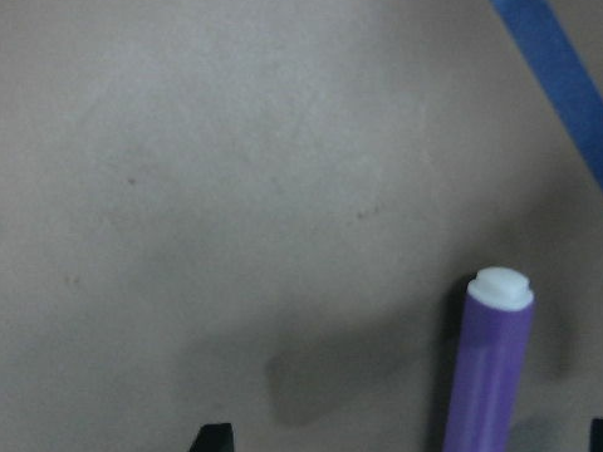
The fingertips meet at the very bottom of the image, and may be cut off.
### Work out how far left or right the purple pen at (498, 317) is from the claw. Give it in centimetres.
2 to the right

